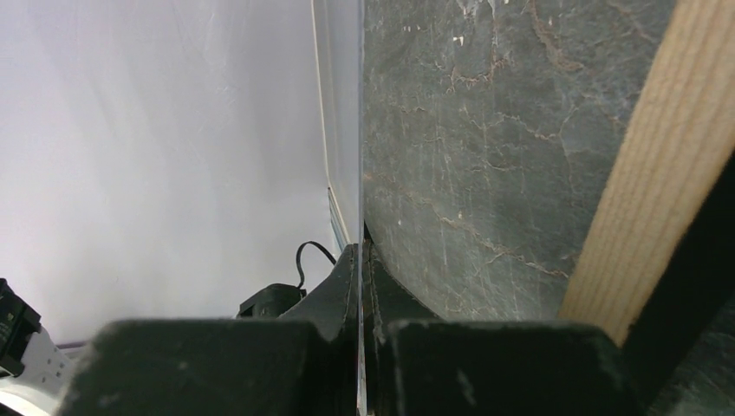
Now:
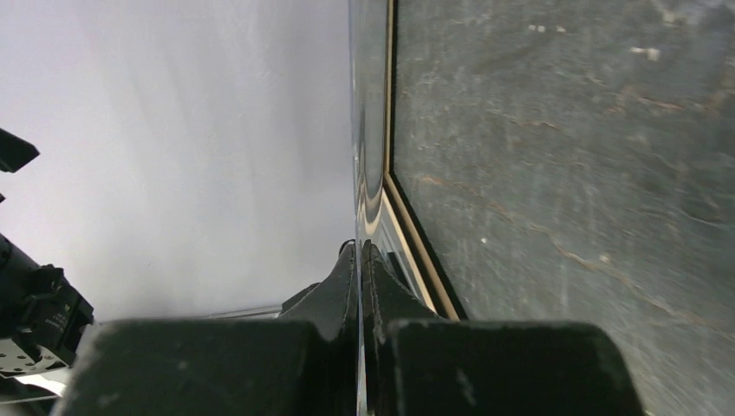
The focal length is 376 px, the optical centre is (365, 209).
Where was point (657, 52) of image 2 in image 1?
[463, 39]
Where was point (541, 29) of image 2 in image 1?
[409, 28]
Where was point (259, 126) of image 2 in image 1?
[220, 139]
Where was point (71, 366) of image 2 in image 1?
[19, 374]
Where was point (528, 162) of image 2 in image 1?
[414, 144]
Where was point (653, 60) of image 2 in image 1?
[462, 45]
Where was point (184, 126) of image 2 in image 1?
[146, 142]
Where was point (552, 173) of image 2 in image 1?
[427, 150]
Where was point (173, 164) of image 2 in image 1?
[137, 179]
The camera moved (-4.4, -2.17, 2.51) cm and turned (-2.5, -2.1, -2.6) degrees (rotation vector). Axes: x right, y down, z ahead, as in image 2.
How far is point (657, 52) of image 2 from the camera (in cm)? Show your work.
Same point in image 1: (463, 39)
Lens distortion: small
Without the rotation = (463, 39) rotated by (2.5, 2.1, 2.6) degrees = (488, 22)
Disparity in x = 488 - 657 = -169 px
Pixels from centre = 488 - 365 = 123 px
Depth = (focal length · move right - pixels from centre · move ahead) / disparity = (376 · (-4.4) - 123 · 2.51) / (-169) = (-1654.4 - 308.73) / (-169) = -1963.13 / (-169) = 11.6 cm
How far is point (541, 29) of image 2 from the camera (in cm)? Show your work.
Same point in image 1: (409, 28)
Lens distortion: small
Without the rotation = (409, 28) rotated by (2.5, 2.1, 2.6) degrees = (433, 9)
Disparity in x = 433 - 541 = -108 px
Pixels from centre = 433 - 365 = 68 px
Depth = (focal length · move right - pixels from centre · move ahead) / disparity = (376 · (-4.4) - 68 · 2.51) / (-108) = (-1654.4 - 170.68) / (-108) = -1825.08 / (-108) = 16.9 cm
